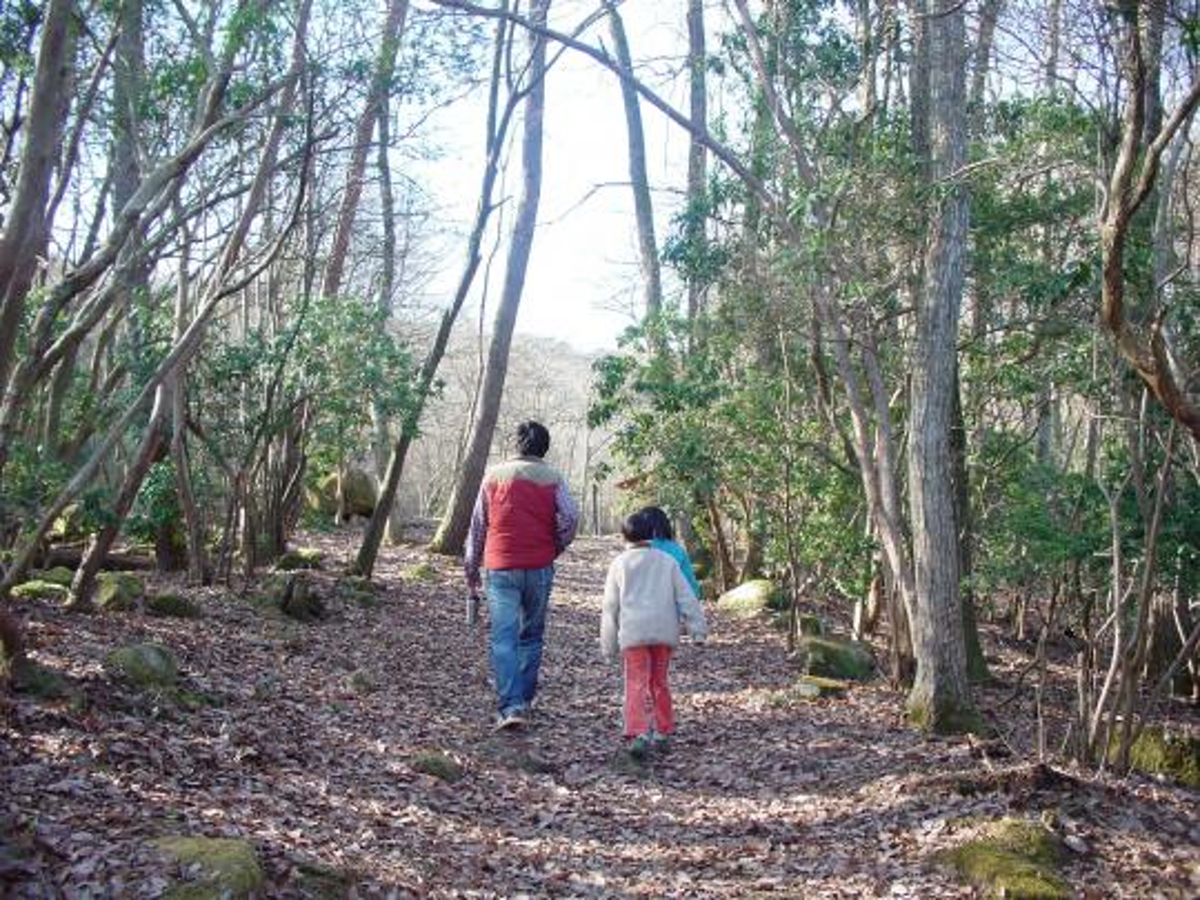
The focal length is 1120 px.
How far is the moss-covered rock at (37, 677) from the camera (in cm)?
619.1
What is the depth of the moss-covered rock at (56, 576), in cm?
1040.6
